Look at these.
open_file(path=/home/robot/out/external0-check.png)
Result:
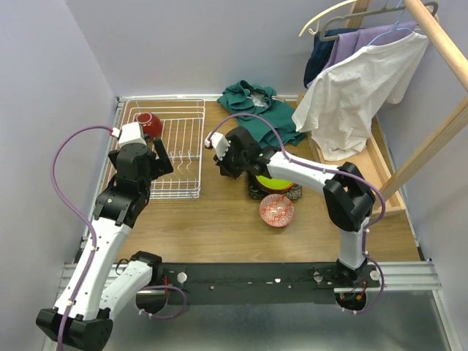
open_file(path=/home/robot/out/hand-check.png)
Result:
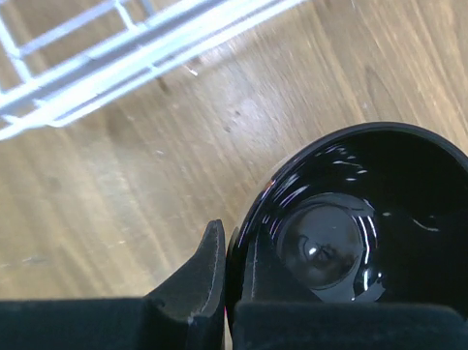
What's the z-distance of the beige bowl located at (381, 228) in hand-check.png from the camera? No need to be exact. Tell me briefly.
0.17 m from the camera.

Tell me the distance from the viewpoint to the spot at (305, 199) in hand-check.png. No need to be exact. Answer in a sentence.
It's roughly 0.16 m from the lens.

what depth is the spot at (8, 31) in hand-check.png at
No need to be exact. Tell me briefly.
Somewhere near 0.23 m.

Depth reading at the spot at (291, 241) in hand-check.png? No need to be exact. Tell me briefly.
Depth: 0.17 m.

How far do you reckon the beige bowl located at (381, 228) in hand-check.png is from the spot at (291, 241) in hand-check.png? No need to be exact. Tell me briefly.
Straight line: 0.04 m.

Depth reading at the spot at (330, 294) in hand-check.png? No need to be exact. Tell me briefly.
Somewhere near 0.17 m.

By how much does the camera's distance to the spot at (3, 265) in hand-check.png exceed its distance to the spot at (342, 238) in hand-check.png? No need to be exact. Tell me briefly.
0.07 m farther.

